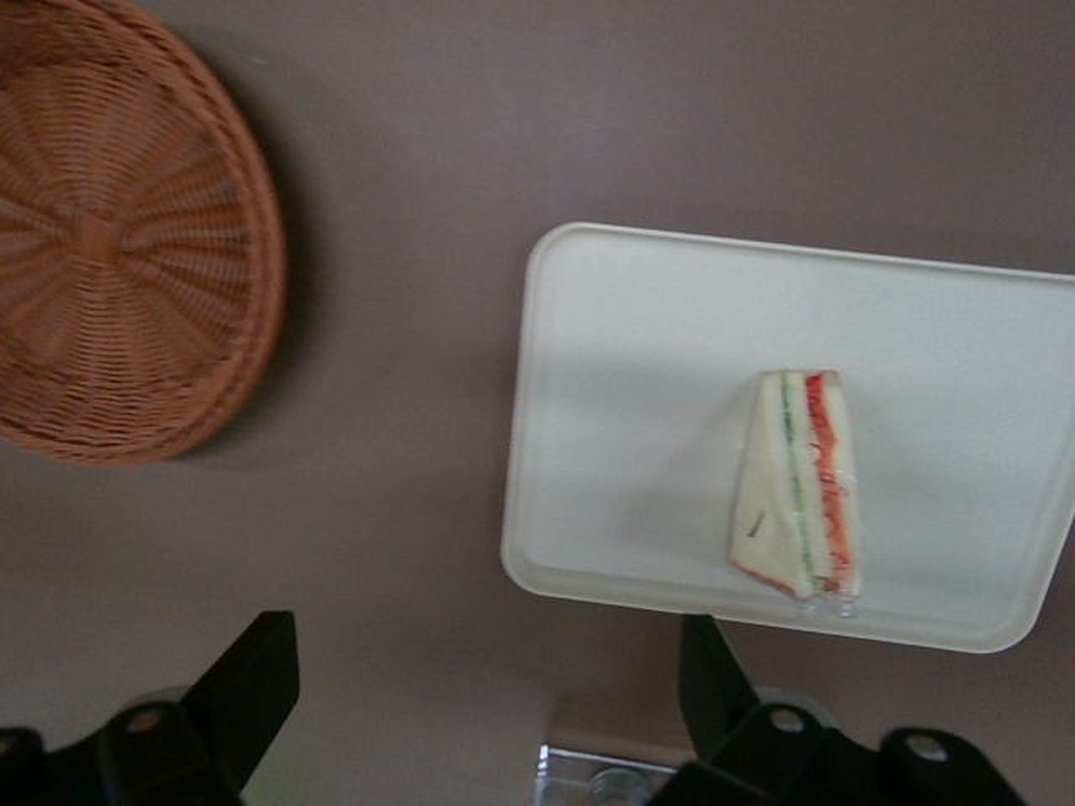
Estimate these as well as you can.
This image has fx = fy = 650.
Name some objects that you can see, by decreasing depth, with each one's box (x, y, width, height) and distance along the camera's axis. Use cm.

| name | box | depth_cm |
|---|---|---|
| brown wicker basket | [0, 0, 286, 465] | 43.4 |
| white plastic tray | [502, 225, 573, 427] | 43.3 |
| wrapped sandwich | [731, 371, 131, 244] | 37.4 |

